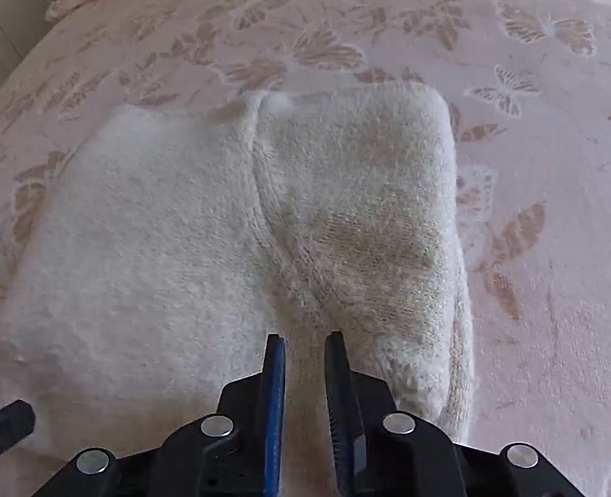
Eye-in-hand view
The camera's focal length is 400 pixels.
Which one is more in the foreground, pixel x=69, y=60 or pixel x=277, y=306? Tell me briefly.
Looks like pixel x=277, y=306.
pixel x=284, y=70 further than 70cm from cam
no
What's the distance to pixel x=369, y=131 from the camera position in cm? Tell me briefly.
I'd estimate 19.8cm.
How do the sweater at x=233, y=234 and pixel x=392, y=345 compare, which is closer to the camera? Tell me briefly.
Pixel x=392, y=345 is closer to the camera.
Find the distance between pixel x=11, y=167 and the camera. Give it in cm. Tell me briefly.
I'd say 39.6cm.
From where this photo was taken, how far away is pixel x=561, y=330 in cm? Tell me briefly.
Somewhere near 18.1cm.
